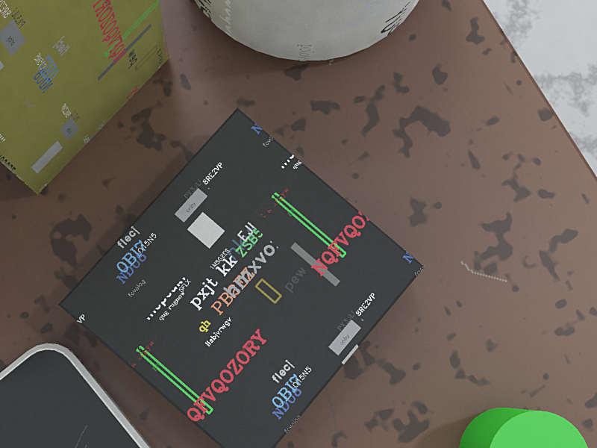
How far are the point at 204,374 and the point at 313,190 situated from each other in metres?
0.064

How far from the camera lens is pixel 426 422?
0.304 m

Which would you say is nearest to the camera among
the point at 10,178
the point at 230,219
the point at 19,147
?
the point at 19,147

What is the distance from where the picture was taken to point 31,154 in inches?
10.79

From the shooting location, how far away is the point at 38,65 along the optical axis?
0.232 metres

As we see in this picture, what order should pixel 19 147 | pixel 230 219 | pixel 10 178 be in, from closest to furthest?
1. pixel 19 147
2. pixel 230 219
3. pixel 10 178

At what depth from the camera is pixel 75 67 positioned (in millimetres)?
254

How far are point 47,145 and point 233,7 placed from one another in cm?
7.0

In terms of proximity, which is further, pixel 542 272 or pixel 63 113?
pixel 542 272

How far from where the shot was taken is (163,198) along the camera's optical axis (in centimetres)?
28.2

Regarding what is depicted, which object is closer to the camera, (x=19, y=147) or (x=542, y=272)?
(x=19, y=147)

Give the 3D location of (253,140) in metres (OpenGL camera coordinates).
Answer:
(-0.014, 0.026, -0.287)

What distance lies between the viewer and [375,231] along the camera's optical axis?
0.935ft

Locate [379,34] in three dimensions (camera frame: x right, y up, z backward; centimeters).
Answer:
(2.7, 6.2, -31.0)

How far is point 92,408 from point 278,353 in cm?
6.2

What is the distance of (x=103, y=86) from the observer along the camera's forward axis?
28.3 centimetres

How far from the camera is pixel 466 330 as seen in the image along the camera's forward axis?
1.016 ft

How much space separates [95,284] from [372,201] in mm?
96

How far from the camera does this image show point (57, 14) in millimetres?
220

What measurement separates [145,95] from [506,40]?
126mm

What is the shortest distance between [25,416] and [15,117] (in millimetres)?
97

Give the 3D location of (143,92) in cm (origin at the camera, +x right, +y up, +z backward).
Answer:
(-5.2, 4.4, -31.5)
